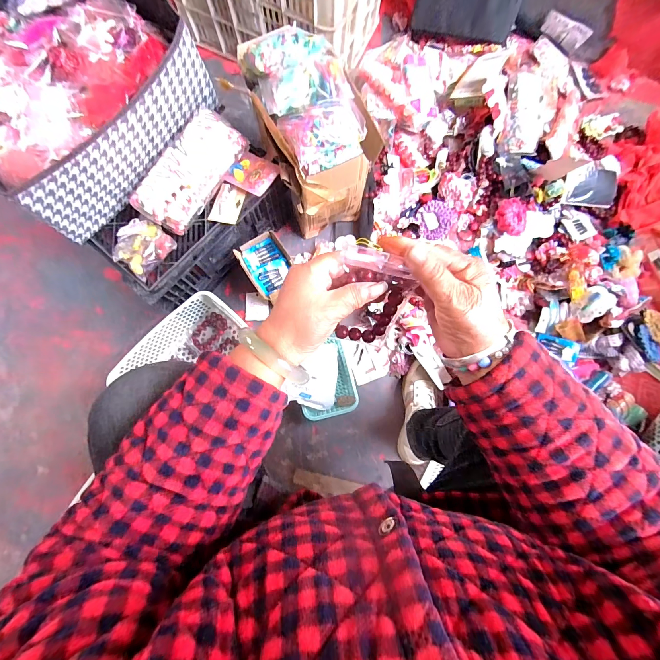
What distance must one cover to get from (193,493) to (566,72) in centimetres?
137.7

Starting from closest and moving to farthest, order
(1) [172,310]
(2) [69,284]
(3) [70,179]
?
1. (3) [70,179]
2. (1) [172,310]
3. (2) [69,284]

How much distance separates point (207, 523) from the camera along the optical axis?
248 millimetres

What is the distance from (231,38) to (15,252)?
2.600 ft

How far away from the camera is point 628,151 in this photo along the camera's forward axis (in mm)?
895

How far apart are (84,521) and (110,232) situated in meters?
0.587

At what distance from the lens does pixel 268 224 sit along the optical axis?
781mm

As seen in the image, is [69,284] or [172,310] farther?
[69,284]

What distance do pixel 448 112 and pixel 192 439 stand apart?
3.297 ft

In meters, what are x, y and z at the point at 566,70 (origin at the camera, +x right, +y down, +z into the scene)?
(0.698, -0.765, 0.929)

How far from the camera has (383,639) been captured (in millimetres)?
151

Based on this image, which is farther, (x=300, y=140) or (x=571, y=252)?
(x=571, y=252)

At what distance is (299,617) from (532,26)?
1435 millimetres

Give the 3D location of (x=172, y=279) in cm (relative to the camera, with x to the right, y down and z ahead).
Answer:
(-31.1, -10.0, 62.4)

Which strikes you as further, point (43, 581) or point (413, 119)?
point (413, 119)

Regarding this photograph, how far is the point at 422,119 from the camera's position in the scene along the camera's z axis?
80.8 cm

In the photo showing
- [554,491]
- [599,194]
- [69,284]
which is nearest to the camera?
[554,491]

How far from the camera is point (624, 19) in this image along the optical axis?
88.0 cm

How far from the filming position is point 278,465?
0.717 metres

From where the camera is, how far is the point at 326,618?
16.1cm

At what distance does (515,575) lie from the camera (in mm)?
203

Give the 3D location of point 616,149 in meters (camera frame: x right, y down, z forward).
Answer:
(0.822, -0.519, 0.906)

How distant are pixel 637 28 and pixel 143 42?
1296 mm
